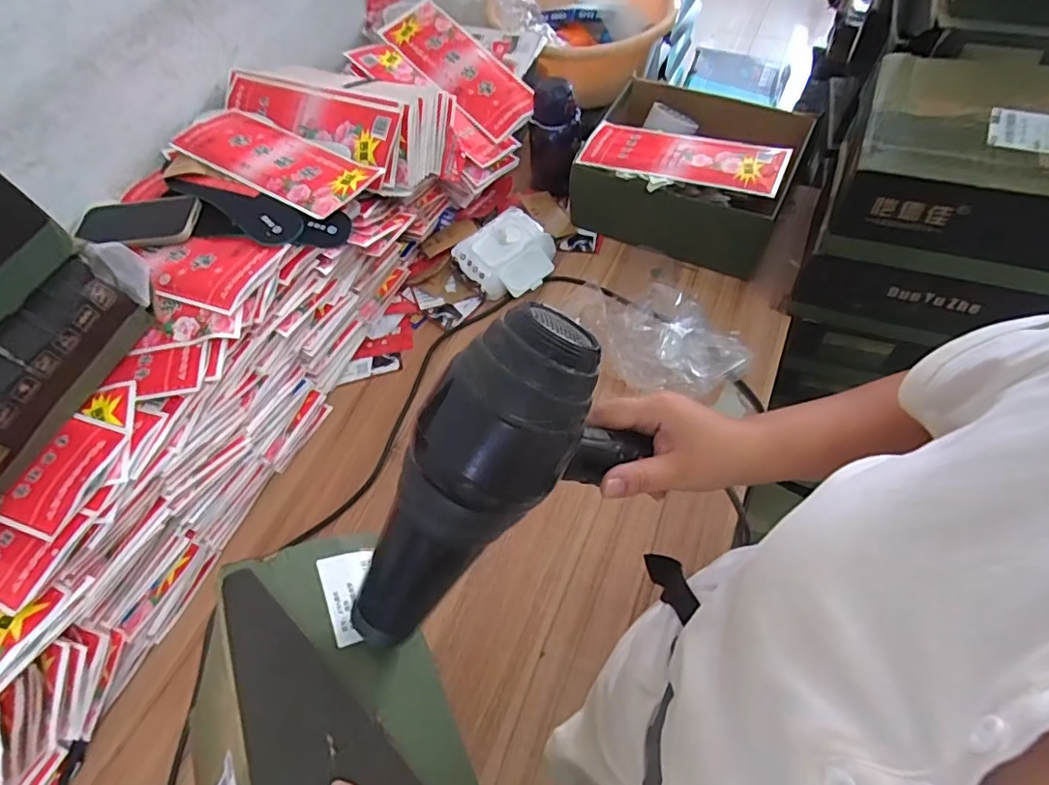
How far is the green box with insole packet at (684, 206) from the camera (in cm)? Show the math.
Edge pixels: (577, 154), (778, 219)
Actual size ≈ 35.4 cm
Apparent size = √((778 − 577)² + (219 − 154)²) = 211 px
Focal length ≈ 550 px
Distance from the camera = focal length × actual size / apparent size = 550 × 35.4 / 211 = 92.3 cm
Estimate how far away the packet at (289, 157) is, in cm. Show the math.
Edge pixels: (189, 126), (354, 197)
Actual size ≈ 24.7 cm
Apparent size = √((354 − 189)² + (197 − 126)²) = 180 px
Distance from the camera = focal length × actual size / apparent size = 550 × 24.7 / 180 = 75.5 cm
